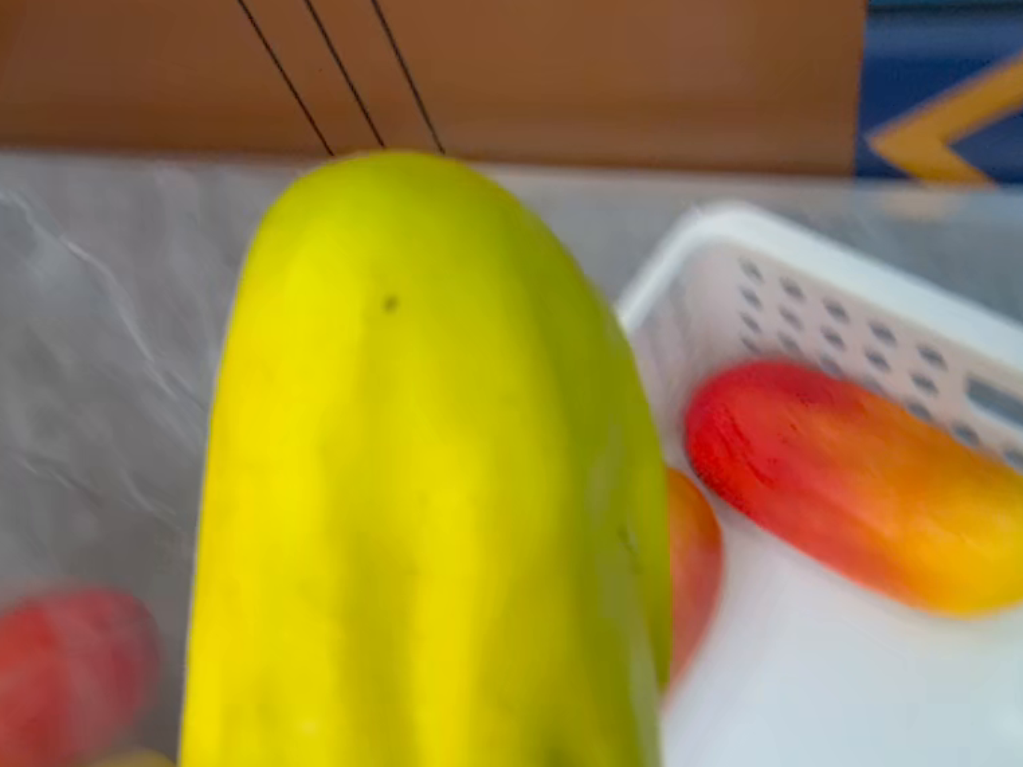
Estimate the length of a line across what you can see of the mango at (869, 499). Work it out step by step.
Physical size ≈ 5.3 cm
Opposite edges: (832, 569), (915, 417)
Size in the image = √((915 − 832)² + (569 − 417)²) = 173 px
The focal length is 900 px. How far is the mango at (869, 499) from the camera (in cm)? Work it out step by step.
Distance = focal length × physical size ÷ size in the image = 900 × 5.3 ÷ 173 = 27.6 cm
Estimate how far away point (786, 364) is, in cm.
31.8
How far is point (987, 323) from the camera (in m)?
0.26
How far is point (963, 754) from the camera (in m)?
0.28
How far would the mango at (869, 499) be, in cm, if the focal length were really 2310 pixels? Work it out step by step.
Distance = focal length × physical size ÷ size in the image = 2310 × 5.3 ÷ 173 = 70.8 cm
